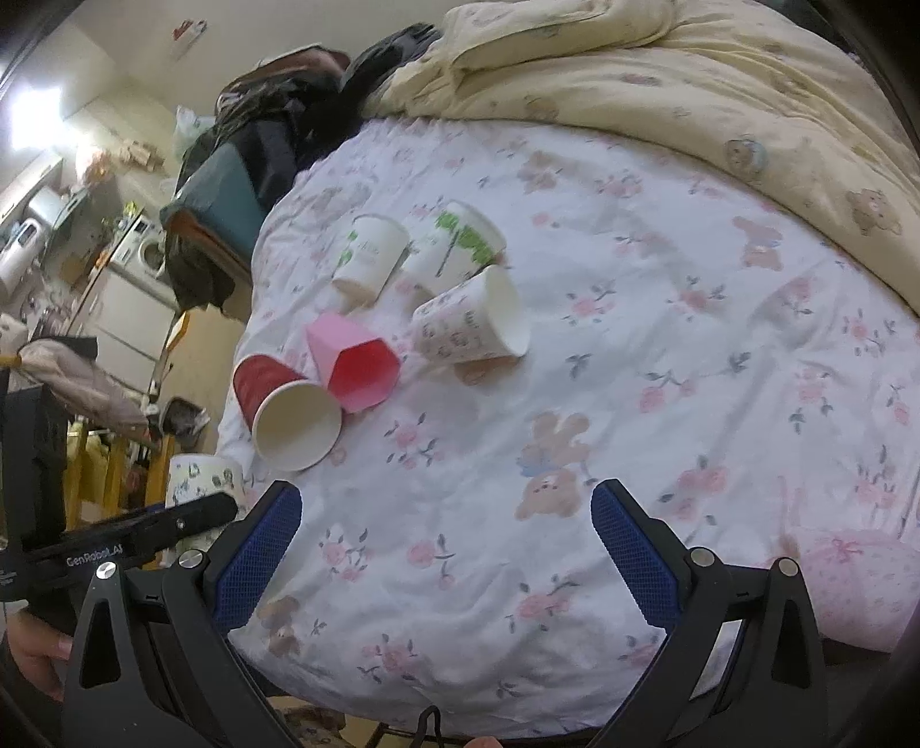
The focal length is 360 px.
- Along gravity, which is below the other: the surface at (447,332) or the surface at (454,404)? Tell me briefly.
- It's the surface at (454,404).
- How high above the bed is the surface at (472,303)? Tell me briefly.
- Its height is 6.5 centimeters.
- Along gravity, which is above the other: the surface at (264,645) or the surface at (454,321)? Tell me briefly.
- The surface at (454,321) is higher.
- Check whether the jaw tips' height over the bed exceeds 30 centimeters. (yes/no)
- no
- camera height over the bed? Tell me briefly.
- The camera is at 23.0 centimeters.
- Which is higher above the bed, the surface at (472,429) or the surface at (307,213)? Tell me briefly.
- It's the surface at (307,213).
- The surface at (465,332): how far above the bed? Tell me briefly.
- Its height is 5.1 centimeters.
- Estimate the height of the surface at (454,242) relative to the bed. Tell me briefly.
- Its height is 5.8 centimeters.
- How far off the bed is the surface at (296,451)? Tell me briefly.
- Its height is 2.3 centimeters.
